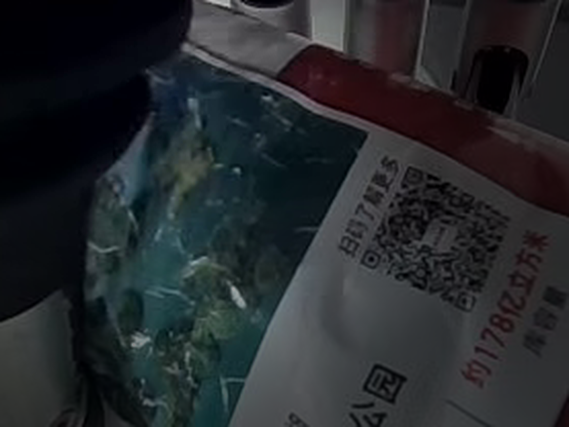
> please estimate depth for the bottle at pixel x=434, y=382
72mm
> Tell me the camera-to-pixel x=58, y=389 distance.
82mm
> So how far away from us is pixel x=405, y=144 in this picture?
81mm
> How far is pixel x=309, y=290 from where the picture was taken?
76mm
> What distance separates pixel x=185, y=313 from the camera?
80mm
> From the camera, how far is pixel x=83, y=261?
76mm
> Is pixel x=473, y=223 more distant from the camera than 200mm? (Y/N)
N
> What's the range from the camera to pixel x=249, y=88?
86mm
